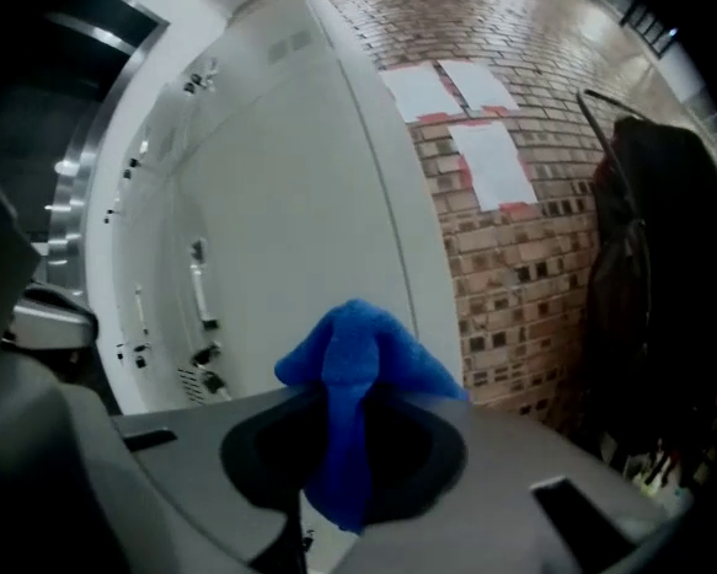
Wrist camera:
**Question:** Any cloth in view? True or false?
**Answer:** true

